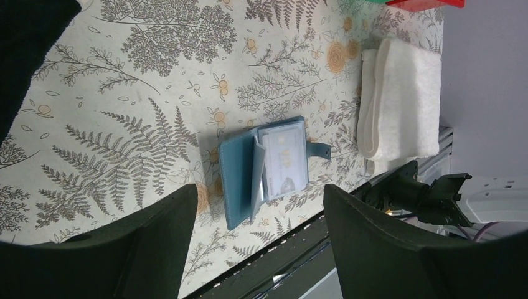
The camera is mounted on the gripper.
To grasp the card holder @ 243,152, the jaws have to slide left.
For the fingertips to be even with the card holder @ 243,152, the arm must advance 11.1 cm.
